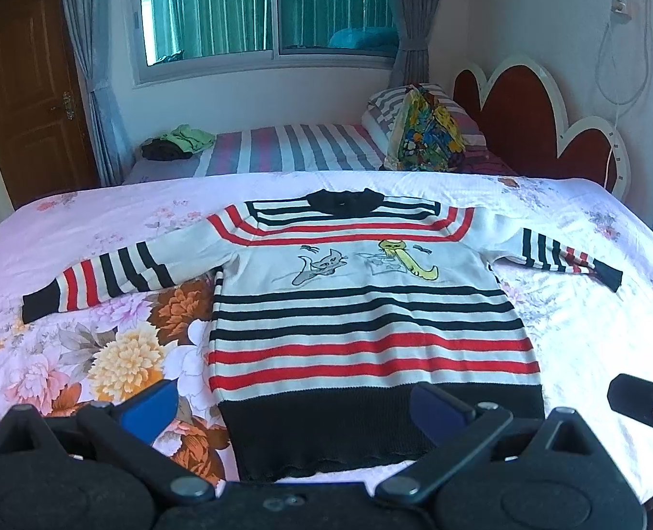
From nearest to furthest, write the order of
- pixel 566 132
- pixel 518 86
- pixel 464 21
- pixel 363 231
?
pixel 363 231 < pixel 566 132 < pixel 518 86 < pixel 464 21

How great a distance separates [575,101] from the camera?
1.16 meters

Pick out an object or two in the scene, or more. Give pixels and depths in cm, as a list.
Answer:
- pink floral bedsheet [65, 337]: 39.4 cm

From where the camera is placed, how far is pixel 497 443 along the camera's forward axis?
3.09 inches

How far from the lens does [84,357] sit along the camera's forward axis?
37.3 centimetres

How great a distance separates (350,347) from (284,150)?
1.49 metres

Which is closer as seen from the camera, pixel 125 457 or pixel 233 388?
pixel 125 457

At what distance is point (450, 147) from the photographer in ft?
5.03

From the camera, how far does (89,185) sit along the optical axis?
1.95m

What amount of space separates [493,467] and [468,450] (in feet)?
0.03

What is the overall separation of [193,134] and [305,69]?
770 mm

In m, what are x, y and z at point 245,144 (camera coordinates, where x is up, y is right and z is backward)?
(0.651, -0.422, -1.803)

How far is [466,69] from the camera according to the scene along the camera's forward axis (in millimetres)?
1854

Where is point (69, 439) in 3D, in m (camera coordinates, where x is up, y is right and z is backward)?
(-0.047, -0.070, -0.070)

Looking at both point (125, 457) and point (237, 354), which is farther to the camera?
point (237, 354)

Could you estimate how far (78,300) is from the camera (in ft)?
1.48

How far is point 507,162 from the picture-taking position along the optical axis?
164.1 cm

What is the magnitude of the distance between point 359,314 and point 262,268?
0.543 feet
